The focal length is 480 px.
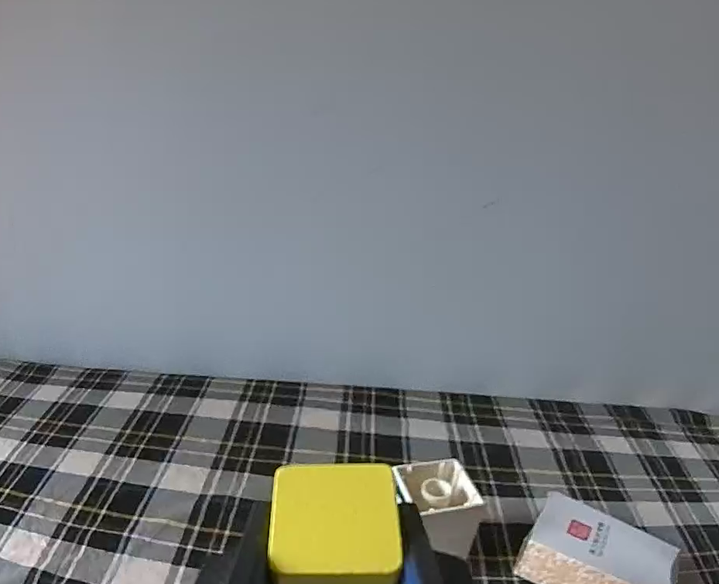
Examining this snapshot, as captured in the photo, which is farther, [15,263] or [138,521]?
[15,263]

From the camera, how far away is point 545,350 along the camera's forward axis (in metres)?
0.331

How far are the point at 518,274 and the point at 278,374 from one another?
0.186 m

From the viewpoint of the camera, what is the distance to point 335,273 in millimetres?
318

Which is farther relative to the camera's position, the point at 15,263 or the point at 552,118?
the point at 15,263

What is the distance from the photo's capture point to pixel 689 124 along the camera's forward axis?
10.79 inches

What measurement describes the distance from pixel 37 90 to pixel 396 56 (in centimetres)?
25.9

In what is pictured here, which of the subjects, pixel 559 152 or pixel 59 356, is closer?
pixel 559 152

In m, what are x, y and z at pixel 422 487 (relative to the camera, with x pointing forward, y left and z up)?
(0.183, -0.027, -0.080)

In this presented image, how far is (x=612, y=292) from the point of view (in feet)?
1.039

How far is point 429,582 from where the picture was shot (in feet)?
0.254

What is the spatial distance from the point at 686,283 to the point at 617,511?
19.5cm

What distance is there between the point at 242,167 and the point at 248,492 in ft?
0.661

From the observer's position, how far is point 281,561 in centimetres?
8.4

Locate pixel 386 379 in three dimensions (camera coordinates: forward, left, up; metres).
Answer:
(0.337, -0.020, -0.063)

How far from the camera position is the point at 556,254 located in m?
0.311

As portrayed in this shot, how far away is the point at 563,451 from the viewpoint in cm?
27.8
